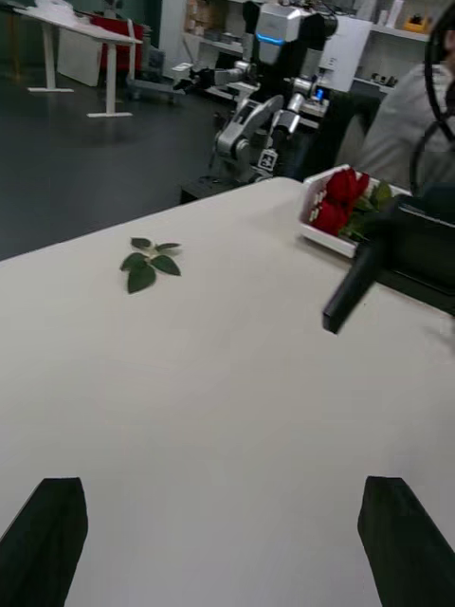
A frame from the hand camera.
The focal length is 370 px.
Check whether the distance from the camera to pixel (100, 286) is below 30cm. no
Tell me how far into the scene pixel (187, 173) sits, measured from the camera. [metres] 3.224m
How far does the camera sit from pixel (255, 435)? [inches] 15.5in
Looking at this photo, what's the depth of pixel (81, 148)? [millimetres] 3199mm
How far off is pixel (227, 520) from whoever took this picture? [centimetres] 32.0cm
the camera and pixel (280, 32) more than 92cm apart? yes
